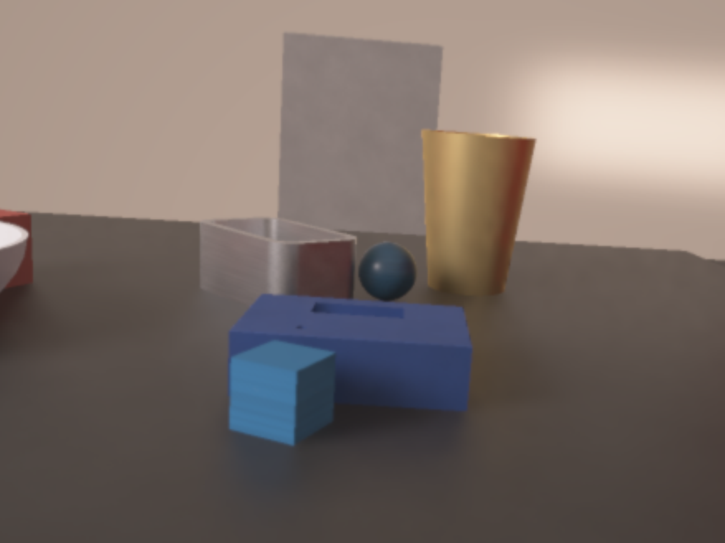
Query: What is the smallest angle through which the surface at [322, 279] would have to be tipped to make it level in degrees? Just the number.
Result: 90
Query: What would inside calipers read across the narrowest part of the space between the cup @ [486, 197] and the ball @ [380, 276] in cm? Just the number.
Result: 3.4
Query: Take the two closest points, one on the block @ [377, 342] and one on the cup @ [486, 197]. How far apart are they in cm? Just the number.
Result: 16.0
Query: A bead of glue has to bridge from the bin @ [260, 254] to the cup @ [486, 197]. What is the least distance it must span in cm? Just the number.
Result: 7.7
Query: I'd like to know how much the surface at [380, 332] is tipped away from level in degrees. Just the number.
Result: 1
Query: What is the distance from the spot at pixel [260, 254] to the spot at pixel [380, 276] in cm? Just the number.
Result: 8.1
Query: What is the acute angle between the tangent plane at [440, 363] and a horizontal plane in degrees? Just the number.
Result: 90
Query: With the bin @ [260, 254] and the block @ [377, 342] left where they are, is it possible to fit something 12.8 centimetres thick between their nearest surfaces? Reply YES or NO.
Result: NO
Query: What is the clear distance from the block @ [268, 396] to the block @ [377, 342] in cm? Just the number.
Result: 0.9
